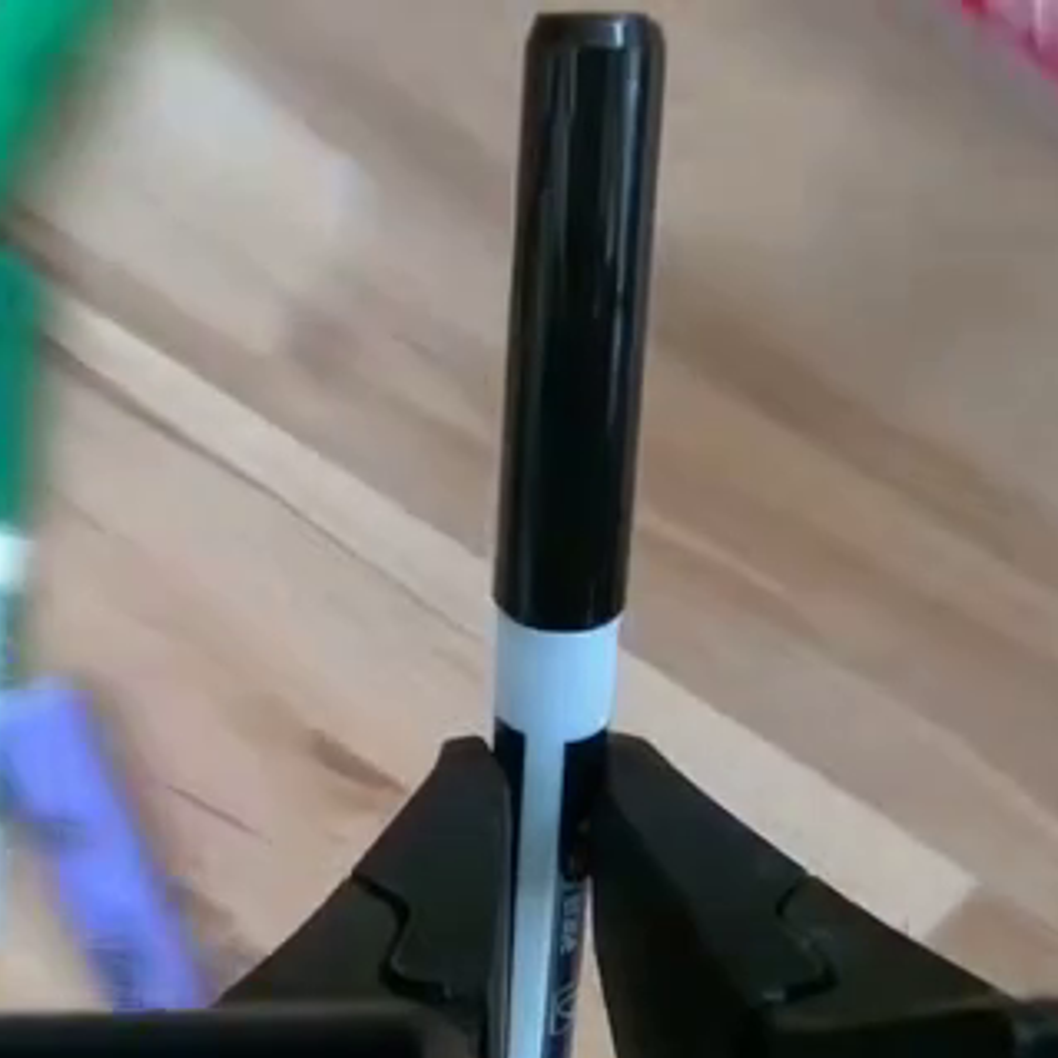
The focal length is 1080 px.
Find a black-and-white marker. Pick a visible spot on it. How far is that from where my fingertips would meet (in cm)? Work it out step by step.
Where the fingertips would meet: pixel (553, 781), depth ≈ 10.9 cm
Black-and-white marker: pixel (598, 54), depth ≈ 7.6 cm
Forward = object depth - fingertip depth = 7.6 - 10.9 = -3.3 cm
Right of the fingertips ≈ 0.0 cm
Down from the fingertips ≈ -5.7 cm
Distance = sqrt(forward^2 + right^2 + down^2) = sqrt((-3.3)^2 + 0.0^2 + (-5.7)^2) = 6.6 cm
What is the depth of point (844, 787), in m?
0.18
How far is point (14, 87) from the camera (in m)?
0.17
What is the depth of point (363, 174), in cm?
17.2
